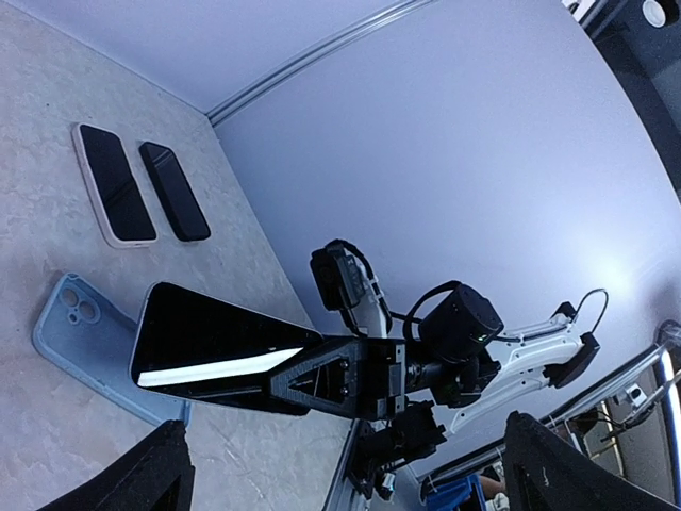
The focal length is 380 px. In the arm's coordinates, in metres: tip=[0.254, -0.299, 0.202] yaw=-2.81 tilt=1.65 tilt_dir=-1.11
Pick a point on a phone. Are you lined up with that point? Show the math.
Phone: pixel (121, 213)
Spot straight below the gripper: below the image
Offset right in the image ≈ -0.131 m
Offset up in the image ≈ 0.255 m
Image right, in the arm's axes = (cos(yaw), sin(yaw)) = (cos(-2.81), sin(-2.81)) = (-0.946, -0.326)
Image up, in the arm's axes = (-sin(yaw), cos(yaw)) = (0.326, -0.946)
Move = offset right × image right + offset up × image up = -0.131 × (-0.946, -0.326) + 0.255 × (0.326, -0.946) = (0.207, -0.199) m
Goal = tip + move = (0.254, -0.299) + (0.207, -0.199) = (0.461, -0.498) m
Distance to move = √(0.207² + (-0.199)²) = 0.287 m
Lined up (within 0.02 m)? 0.287 ≥ 0.02, so no
